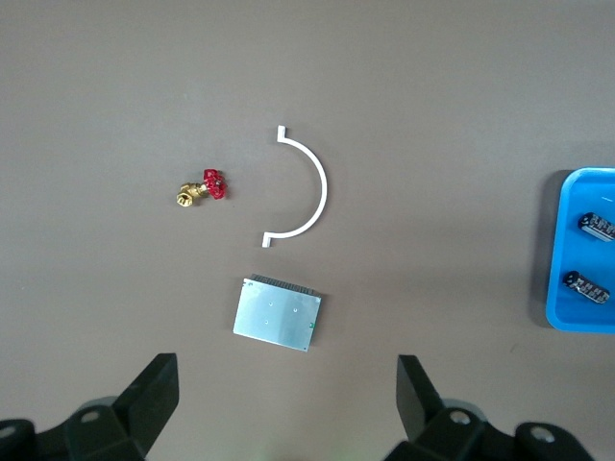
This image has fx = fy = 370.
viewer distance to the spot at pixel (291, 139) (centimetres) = 59.0
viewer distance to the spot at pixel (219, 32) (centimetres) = 59.1
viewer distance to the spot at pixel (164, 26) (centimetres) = 59.4
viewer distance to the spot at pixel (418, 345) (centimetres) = 64.8
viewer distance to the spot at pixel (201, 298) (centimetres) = 65.9
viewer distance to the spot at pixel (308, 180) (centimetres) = 61.8
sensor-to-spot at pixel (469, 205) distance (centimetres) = 60.9
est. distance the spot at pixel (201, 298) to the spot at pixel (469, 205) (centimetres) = 48.4
